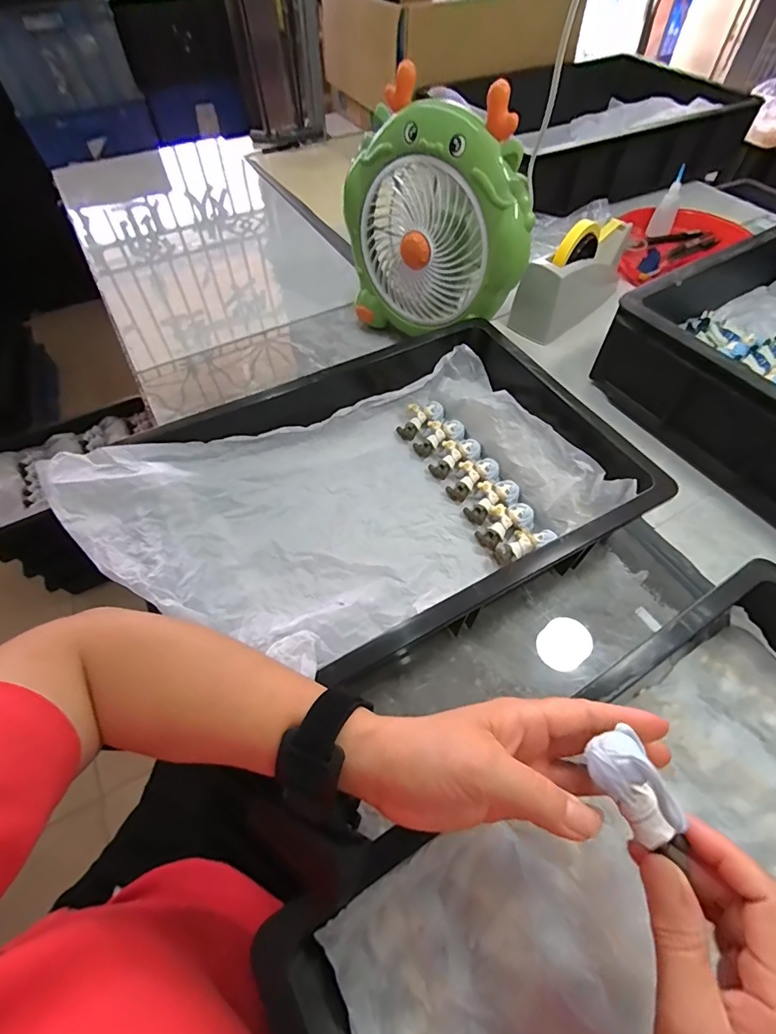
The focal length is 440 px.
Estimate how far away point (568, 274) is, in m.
0.64
